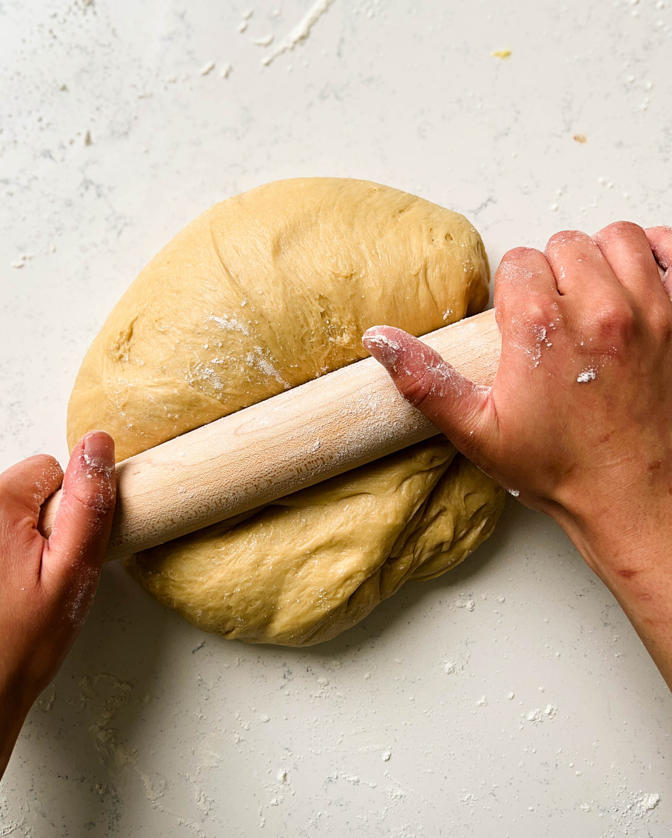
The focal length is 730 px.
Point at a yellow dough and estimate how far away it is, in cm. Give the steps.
Pixel: (262, 345)
Edge pixels: (292, 181), (292, 644)
Size in pixels = 644 - 181 = 463 px
Physical size ≈ 26.0 cm
Depth = focal length · physical size / size in pixels = 730 · 26.0 / 463 = 41.0 cm
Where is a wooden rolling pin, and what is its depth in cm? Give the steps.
Pixel: (281, 445)
Edge pixels: (46, 536), (498, 348)
Size in pixels = √((498 - 46)² + (536 - 348)²) = 490 px
Physical size ≈ 25.5 cm
Depth = focal length · physical size / size in pixels = 730 · 25.5 / 490 = 38.0 cm
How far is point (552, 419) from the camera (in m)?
0.351
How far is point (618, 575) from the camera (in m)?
0.372
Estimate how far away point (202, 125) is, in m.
0.497
